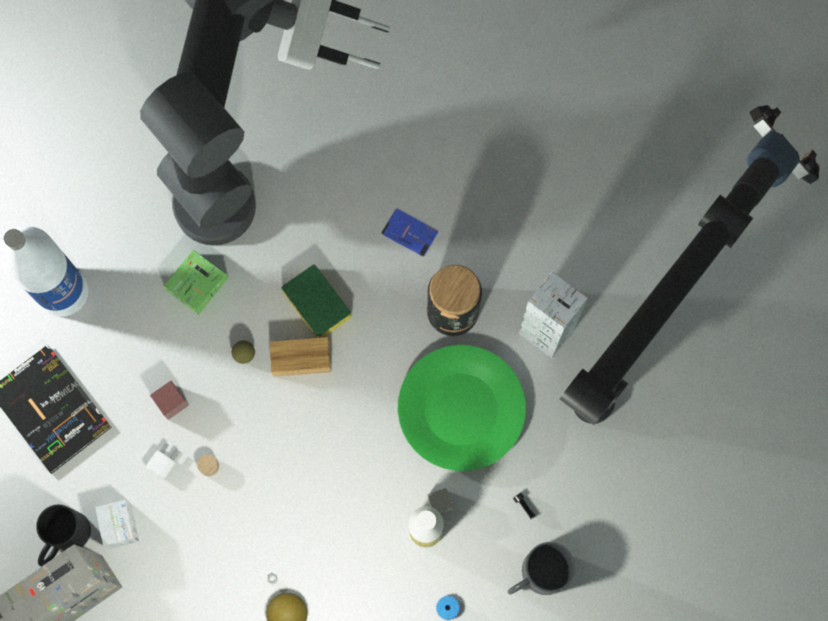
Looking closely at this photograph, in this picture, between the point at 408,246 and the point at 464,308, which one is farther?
the point at 408,246

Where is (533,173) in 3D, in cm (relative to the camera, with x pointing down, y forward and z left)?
(-24.1, 250.8, -21.0)

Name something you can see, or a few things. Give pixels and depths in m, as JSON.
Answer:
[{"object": "mug", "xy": [547, 569], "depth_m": 2.332}, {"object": "cylinder", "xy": [208, 465], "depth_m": 2.357}]

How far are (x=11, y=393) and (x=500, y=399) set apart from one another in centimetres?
82.3

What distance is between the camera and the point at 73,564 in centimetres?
214.1

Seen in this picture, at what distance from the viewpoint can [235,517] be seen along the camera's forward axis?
235.8 centimetres

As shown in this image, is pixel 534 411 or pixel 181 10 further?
pixel 181 10

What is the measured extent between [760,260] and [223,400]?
95.4 centimetres

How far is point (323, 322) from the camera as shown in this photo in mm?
2409

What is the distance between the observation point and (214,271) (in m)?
2.434

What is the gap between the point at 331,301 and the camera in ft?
7.934

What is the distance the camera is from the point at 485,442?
238.1 centimetres

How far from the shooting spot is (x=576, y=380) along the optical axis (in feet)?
6.035

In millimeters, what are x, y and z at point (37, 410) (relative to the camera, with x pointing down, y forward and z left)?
(168, 2392, 632)

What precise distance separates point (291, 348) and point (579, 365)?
48.8 cm

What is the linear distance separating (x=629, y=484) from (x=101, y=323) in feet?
3.072

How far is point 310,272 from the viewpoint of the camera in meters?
2.431

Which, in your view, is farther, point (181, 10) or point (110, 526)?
point (181, 10)
